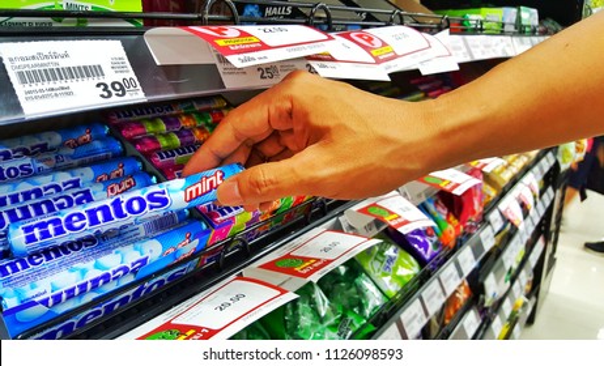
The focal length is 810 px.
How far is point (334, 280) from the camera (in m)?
0.58
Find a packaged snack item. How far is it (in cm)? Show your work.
Position in the image: (118, 211)
Edge pixels: (11, 242), (241, 169)
Size in pixels = sqrt((241 - 11)**2 + (242 - 169)**2) = 241 px
Actual size ~ 12.0 cm
Distance = focal length * actual size / size in pixels = 810 * 12.0 / 241 = 40.3 cm
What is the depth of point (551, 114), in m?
0.42
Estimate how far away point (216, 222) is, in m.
0.46
